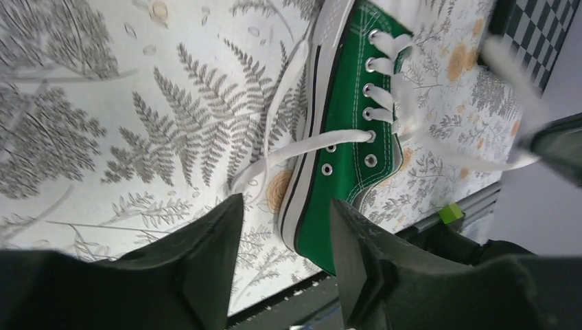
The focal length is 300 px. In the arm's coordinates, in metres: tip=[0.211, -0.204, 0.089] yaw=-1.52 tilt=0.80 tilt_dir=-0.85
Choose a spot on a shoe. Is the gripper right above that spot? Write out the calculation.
Shoe: pixel (348, 150)
Where the gripper would land: (216, 158)
Offset right in the picture ≈ 0.082 m
Offset up in the picture ≈ 0.002 m
Picture right, in the arm's axes = (cos(yaw), sin(yaw)) = (cos(-1.52), sin(-1.52)) = (0.051, -0.999)
Picture up, in the arm's axes = (-sin(yaw), cos(yaw)) = (0.999, 0.051)
Move = offset right × picture right + offset up × picture up = 0.082 × (0.051, -0.999) + 0.002 × (0.999, 0.051) = (0.006, -0.082) m
Goal = tip + move = (0.211, -0.204) + (0.006, -0.082) = (0.217, -0.286) m
Length of the move = √(0.006² + (-0.082)²) = 0.082 m
Lined up (within 0.02 m)? 0.082 ≥ 0.02, so no
